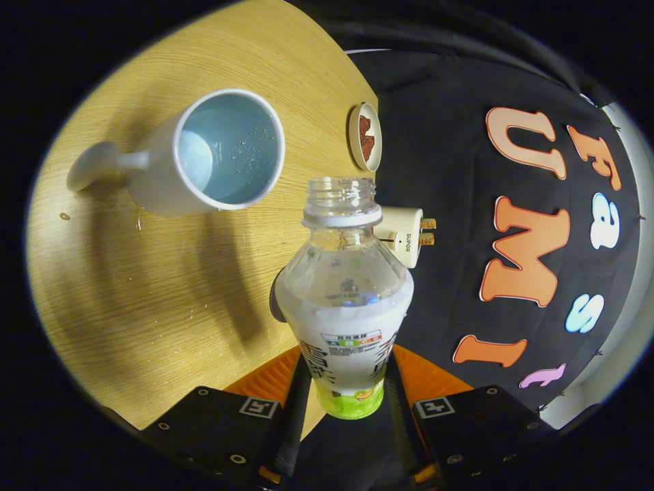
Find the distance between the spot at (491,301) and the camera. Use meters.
Roughly 0.523 m.
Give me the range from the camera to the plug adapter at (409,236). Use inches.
15.0 in, roughly.
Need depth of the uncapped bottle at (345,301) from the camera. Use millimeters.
Its depth is about 78 mm.
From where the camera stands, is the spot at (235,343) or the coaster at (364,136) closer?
That would be the spot at (235,343).
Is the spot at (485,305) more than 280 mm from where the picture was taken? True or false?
True
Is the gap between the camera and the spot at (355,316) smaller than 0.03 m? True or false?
False
